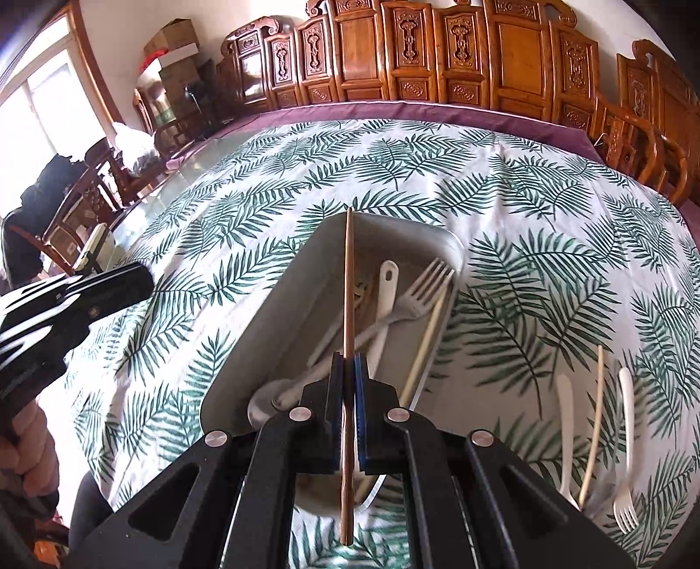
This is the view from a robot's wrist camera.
[request] I need to know if point (467, 457) is closer than 10 cm to the camera.
(a) No
(b) Yes
[reply] (b) Yes
[request] I need to know if point (340, 166) is closer than 60 cm to the camera.
(a) Yes
(b) No
[reply] (a) Yes
[request] I need to know if point (240, 160) is closer than 30 cm to the camera.
(a) No
(b) Yes
[reply] (a) No
[request] I need to know if point (447, 331) is closer than 40 cm to the camera.
(a) No
(b) Yes
[reply] (b) Yes
[request] I need to know if point (245, 388) is closer than 10 cm to the camera.
(a) Yes
(b) No
[reply] (b) No
[request] I need to know if point (154, 121) is closer than 200 cm to the camera.
(a) No
(b) Yes
[reply] (b) Yes
